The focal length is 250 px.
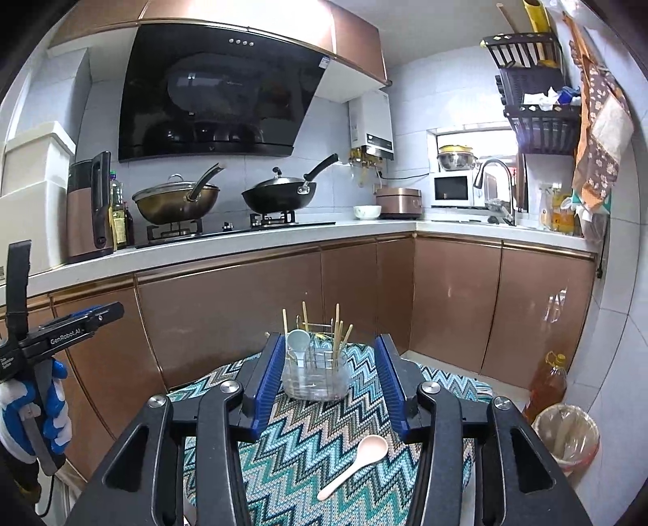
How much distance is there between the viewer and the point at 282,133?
42.84 inches

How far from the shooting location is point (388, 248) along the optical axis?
41.38 inches

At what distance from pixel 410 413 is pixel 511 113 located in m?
1.148

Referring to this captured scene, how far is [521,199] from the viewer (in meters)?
1.099

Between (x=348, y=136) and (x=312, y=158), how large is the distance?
37.2cm

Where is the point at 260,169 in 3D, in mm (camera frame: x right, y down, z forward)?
(-362, -556, 1189)

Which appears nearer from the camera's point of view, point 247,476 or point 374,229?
point 247,476

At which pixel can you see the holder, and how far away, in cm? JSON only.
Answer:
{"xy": [316, 374], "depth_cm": 46.3}

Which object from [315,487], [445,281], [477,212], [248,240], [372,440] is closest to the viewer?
[315,487]

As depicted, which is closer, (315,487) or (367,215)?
(315,487)

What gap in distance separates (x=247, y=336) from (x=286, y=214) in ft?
1.688

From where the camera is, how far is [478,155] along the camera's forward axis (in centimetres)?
131.7

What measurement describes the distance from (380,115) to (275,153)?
0.886 metres

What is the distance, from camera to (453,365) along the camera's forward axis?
1122mm

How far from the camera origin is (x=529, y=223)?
3.655 ft

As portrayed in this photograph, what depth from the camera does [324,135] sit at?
55.62 inches

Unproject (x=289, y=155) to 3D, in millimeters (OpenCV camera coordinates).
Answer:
(-216, -647, 1230)

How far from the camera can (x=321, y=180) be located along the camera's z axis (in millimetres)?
1455
